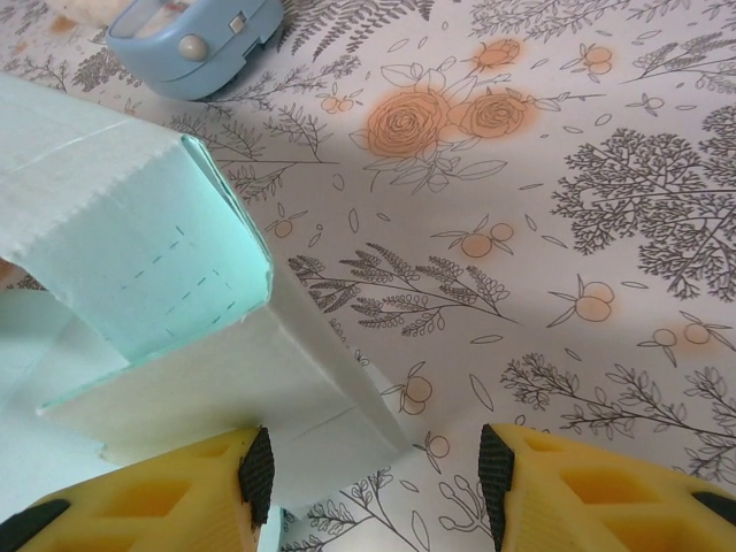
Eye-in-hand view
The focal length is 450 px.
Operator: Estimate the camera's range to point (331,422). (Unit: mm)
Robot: 104
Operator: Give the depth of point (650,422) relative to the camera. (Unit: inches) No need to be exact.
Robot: 5
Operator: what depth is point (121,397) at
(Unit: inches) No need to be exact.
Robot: 3
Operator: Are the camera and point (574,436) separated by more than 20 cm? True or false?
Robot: false
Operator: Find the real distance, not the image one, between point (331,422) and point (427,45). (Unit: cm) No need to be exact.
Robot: 21
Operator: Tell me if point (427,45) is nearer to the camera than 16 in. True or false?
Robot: true
